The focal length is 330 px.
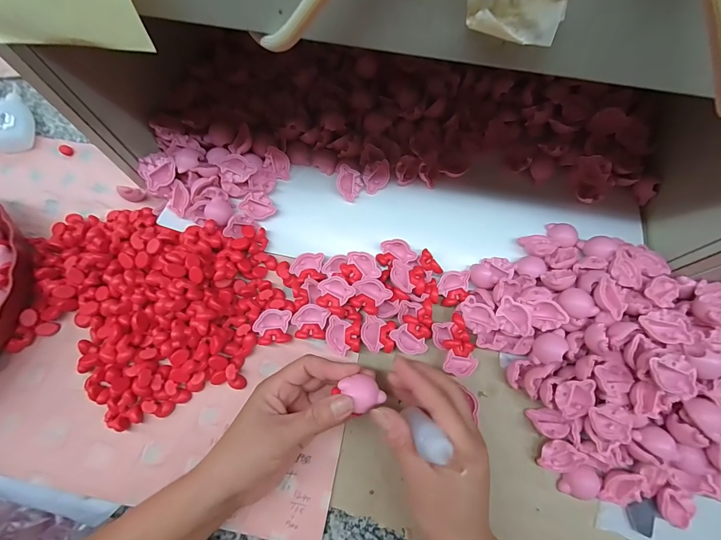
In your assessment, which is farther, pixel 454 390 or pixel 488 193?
pixel 488 193

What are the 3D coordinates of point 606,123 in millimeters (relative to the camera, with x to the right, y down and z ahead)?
(271, -161, 368)

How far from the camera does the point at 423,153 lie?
372mm

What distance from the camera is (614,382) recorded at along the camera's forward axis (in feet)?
0.929

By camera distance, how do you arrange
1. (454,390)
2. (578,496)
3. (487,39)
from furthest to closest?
(578,496) → (454,390) → (487,39)

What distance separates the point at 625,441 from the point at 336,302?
26.7 cm

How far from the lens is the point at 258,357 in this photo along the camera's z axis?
331 millimetres

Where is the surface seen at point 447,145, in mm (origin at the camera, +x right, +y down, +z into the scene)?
(100, -143, 382)

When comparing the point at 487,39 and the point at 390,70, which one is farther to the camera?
the point at 390,70

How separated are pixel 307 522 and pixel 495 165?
1.314 feet

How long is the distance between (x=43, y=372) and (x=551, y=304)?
484mm

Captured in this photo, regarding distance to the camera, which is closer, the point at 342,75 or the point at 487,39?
the point at 487,39

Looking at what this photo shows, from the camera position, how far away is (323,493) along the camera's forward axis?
0.288m

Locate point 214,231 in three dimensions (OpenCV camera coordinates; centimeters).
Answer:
(-15.1, -4.0, 34.7)

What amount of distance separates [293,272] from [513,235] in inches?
9.39

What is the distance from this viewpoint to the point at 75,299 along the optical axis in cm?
33.1

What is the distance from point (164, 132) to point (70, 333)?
0.739ft

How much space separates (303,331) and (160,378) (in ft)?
0.457

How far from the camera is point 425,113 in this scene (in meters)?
0.385

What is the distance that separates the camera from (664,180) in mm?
347

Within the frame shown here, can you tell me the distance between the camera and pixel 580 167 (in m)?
0.368

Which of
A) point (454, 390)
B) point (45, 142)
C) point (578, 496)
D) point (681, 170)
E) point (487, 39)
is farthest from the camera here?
point (45, 142)

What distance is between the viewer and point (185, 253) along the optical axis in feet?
1.082
